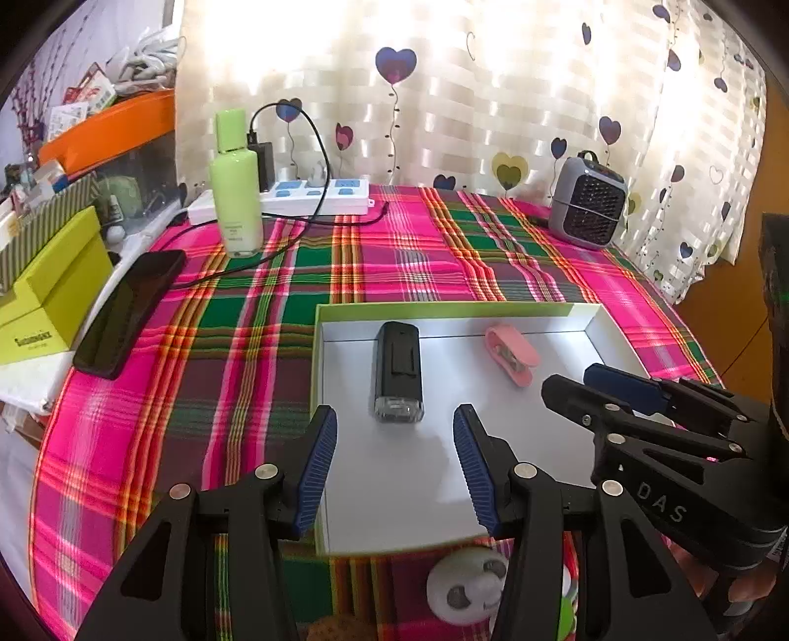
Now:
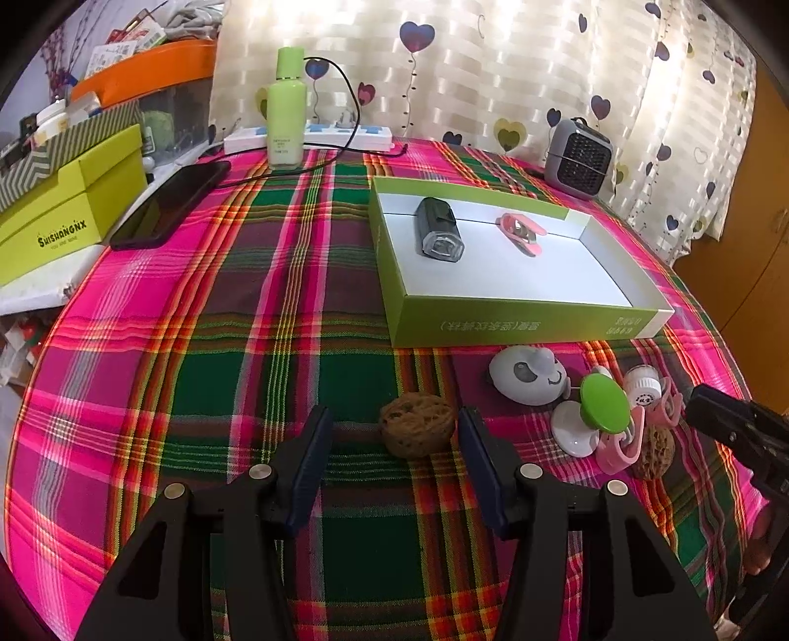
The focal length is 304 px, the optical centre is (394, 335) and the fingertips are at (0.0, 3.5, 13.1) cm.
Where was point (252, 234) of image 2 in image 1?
[196, 378]
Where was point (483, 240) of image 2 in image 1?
[460, 367]
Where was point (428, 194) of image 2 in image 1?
[391, 316]
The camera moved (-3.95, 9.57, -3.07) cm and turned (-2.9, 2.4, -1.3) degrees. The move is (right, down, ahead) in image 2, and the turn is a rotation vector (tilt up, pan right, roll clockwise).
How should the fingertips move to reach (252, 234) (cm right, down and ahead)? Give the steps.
Same point in image 1: (196, 378)
Lens distortion: too large to triangulate
Depth by eye ~ 20.8 cm
Right of the camera ~ -10.9 cm
Down from the camera ~ -7.8 cm
Offset = (right, down, depth) - fingertips = (-10.9, -7.8, 20.8) - (0.0, 3.5, 13.1) = (-10.9, -11.3, 7.7) cm
Between the fingers? no
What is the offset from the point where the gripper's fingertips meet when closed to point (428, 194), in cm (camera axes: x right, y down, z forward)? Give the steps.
Same point in image 1: (391, 316)
Lens distortion: too large to triangulate
Depth by eye ~ 23.5 cm
Right of the camera ~ 2.9 cm
Down from the camera ~ -11.9 cm
Offset = (right, down, depth) - fingertips = (2.9, -11.9, 23.5) - (0.0, 3.5, 13.1) = (2.9, -15.4, 10.4) cm
Between the fingers? no
